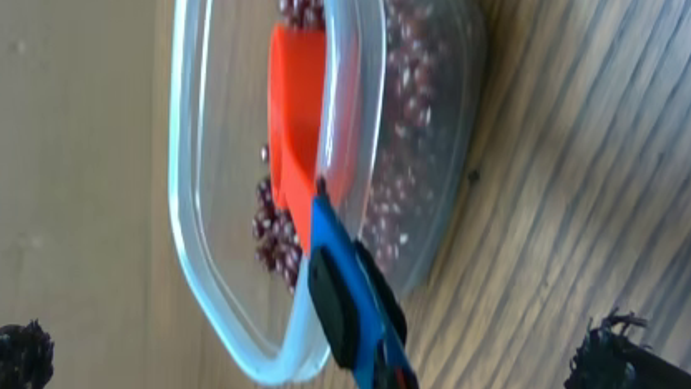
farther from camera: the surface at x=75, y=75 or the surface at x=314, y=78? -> The surface at x=75, y=75.
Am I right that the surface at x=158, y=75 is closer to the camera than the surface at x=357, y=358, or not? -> No.
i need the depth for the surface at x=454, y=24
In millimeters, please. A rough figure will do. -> 160 mm.
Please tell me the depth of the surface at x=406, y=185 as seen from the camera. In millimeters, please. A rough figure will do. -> 178 mm.
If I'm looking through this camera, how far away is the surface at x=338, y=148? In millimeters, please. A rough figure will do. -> 133 mm.
